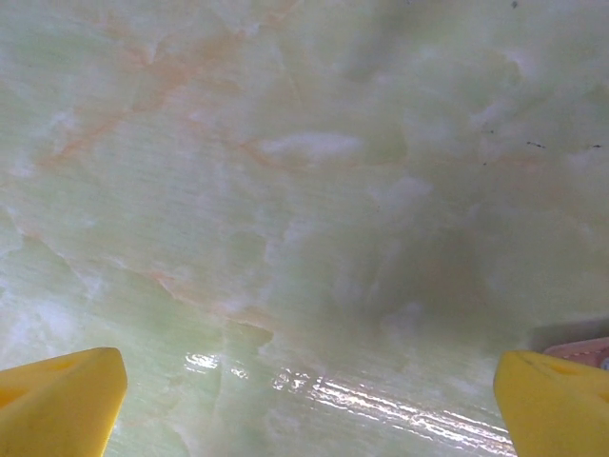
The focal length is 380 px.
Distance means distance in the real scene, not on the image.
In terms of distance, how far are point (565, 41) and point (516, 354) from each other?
89 mm

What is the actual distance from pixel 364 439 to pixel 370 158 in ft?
0.30

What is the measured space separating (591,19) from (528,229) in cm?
6.1

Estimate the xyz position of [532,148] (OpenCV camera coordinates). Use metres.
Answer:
(0.067, -0.024, 0.110)

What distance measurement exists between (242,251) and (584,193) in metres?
0.10

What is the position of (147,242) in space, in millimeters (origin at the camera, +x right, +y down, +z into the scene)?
(-51, 5, 121)

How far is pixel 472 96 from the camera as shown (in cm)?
10.9

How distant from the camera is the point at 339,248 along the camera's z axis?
11.7 cm

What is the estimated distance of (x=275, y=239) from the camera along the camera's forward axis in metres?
0.12

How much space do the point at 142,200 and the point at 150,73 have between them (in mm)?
40

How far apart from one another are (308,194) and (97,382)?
0.07m

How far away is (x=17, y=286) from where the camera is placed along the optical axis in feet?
0.41

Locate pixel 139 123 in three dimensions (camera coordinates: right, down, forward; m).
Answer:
(-0.052, -0.033, 0.117)

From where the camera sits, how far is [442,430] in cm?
12.1

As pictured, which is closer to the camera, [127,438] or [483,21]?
[483,21]

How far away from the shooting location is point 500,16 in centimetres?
10.7

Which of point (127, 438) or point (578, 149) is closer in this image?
point (578, 149)

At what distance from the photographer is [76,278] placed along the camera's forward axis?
0.12m

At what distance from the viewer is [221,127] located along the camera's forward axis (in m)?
0.12

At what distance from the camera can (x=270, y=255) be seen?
11.9 cm
